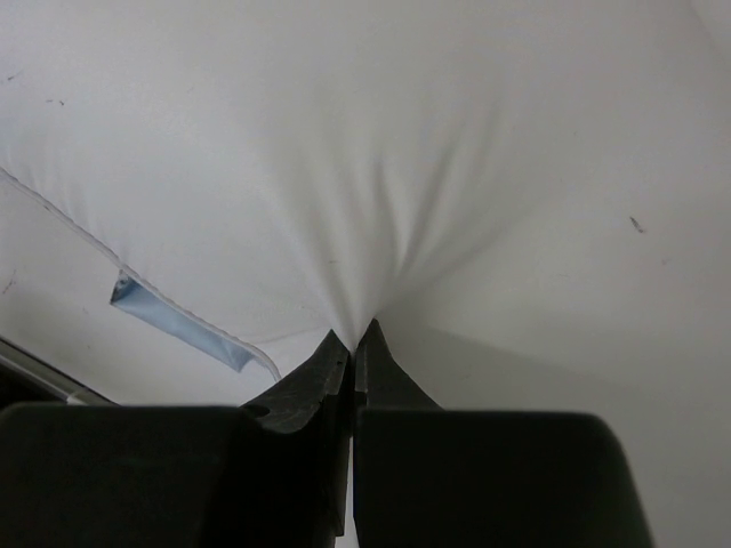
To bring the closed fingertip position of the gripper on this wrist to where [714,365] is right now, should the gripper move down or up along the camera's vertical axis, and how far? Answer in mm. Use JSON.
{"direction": "down", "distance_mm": 44}

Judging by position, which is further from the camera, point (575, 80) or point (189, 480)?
point (575, 80)

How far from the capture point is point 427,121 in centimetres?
29.2

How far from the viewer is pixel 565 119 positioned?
290mm

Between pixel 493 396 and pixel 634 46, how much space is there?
0.824ft

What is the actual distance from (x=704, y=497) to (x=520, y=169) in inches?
10.11

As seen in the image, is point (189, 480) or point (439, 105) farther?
point (439, 105)

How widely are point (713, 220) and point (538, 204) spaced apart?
0.11 metres

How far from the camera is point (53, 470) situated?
0.03 metres

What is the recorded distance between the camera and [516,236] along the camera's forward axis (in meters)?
0.31

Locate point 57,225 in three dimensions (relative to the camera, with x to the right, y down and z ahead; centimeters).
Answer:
(-35.1, -5.0, 48.9)

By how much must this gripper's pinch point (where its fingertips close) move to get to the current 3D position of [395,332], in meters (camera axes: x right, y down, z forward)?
(0.021, 0.028, 0.193)

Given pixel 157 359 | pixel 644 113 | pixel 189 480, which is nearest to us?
pixel 189 480

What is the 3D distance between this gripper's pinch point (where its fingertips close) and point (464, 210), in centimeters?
17.5

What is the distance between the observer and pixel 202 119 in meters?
0.34

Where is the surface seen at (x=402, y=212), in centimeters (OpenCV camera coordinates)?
(1.8, -3.9, 30.0)

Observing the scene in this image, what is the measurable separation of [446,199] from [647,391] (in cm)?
19.1

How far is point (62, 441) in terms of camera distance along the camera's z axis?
0.105ft

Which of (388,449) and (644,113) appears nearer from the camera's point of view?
(388,449)

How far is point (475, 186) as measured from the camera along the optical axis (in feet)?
0.97

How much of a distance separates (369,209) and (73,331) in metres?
0.40

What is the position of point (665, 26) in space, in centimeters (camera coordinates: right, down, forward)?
(18.0, -15.2, 27.6)

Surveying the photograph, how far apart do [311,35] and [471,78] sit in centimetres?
11.6

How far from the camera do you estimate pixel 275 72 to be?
0.32 meters

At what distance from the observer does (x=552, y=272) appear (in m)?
0.31

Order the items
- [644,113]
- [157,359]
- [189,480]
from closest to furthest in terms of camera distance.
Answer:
[189,480] < [644,113] < [157,359]

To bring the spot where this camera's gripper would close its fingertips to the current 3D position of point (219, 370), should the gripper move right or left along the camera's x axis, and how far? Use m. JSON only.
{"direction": "left", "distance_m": 0.145}
